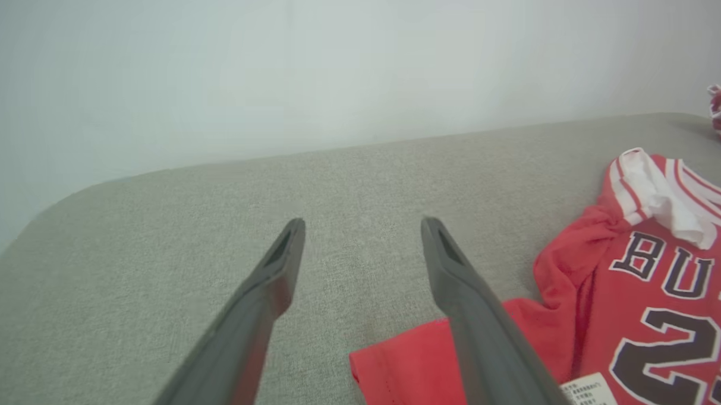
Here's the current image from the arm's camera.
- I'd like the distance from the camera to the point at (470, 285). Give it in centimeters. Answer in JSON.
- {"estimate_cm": 7.5}
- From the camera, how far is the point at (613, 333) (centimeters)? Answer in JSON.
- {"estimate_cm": 17.7}
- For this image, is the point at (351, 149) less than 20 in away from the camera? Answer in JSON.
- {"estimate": true}
